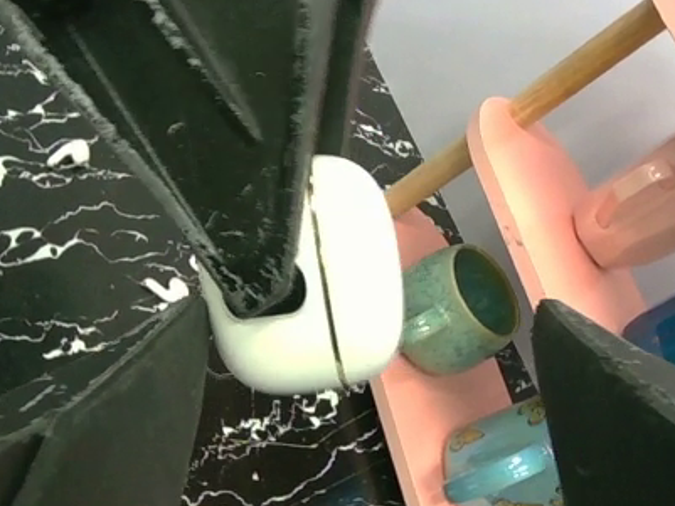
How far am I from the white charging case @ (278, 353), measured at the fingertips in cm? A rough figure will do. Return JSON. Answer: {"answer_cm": 2}
